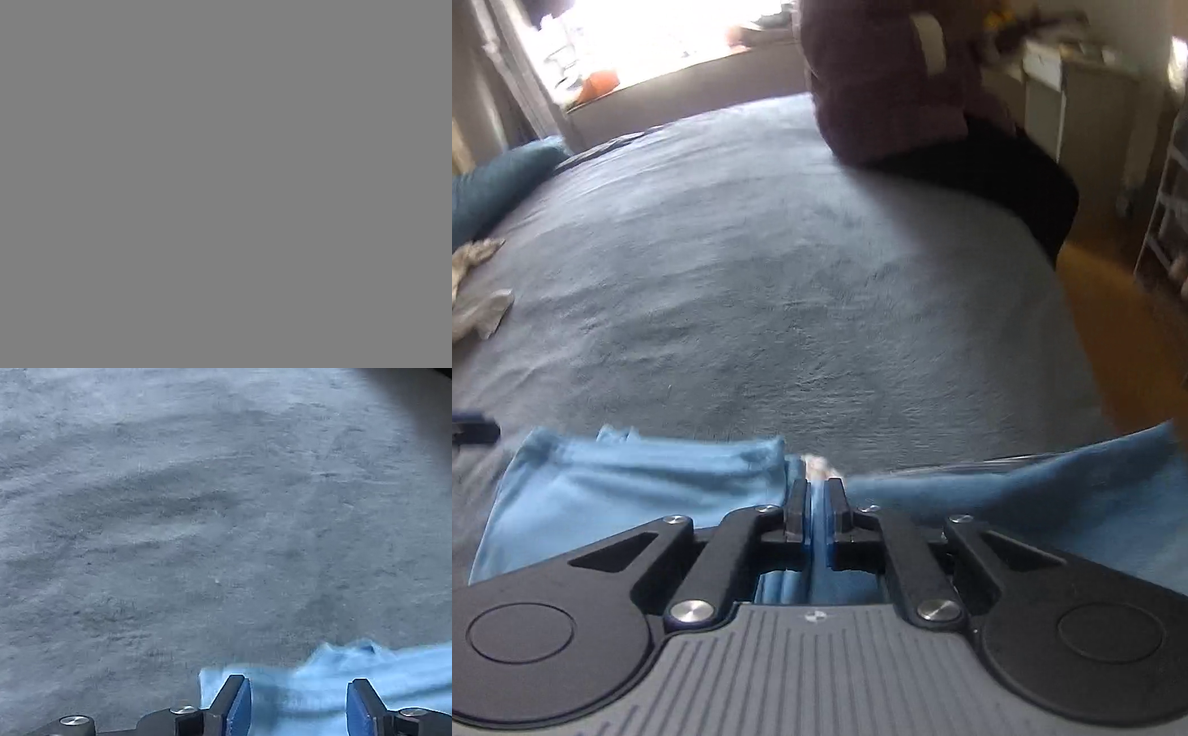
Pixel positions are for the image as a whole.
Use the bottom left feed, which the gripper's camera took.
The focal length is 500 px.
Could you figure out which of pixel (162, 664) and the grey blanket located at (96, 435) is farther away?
the grey blanket located at (96, 435)
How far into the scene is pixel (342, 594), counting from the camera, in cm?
about 41.5 centimetres
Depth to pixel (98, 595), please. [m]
about 0.392 metres
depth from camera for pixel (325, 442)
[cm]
about 54.0 centimetres
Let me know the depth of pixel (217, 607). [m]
about 0.396 metres
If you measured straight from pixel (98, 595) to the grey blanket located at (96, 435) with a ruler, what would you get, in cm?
about 19.7 centimetres
